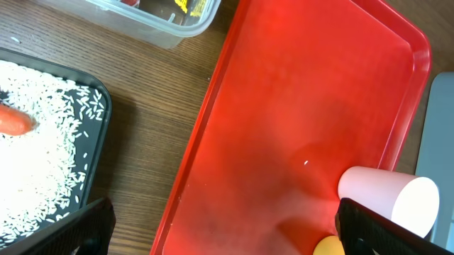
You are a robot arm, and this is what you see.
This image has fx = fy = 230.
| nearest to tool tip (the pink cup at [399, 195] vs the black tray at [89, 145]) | the black tray |
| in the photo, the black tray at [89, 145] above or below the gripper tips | above |
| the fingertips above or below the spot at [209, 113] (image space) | below |
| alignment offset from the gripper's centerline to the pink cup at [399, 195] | 7 inches to the right and 4 inches down |
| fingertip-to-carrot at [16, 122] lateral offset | 6 inches to the left |
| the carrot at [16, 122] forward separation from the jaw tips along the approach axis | 4 inches |
